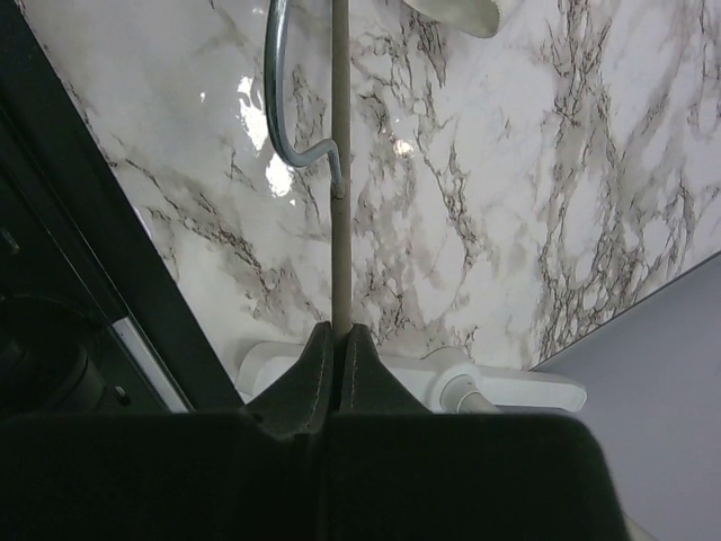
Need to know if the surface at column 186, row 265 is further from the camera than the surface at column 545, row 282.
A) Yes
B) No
B)
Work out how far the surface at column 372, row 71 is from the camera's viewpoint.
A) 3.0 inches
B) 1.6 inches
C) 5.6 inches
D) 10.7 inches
D)
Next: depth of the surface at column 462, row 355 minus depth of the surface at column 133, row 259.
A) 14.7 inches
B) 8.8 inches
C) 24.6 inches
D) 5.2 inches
D)
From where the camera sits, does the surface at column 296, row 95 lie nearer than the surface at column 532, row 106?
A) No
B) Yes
B)
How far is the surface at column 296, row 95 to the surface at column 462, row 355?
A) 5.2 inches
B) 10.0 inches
B)
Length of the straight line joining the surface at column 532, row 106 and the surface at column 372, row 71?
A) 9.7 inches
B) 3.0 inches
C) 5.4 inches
C)
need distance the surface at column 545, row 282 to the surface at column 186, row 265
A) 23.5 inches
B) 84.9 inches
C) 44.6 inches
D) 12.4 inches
D)
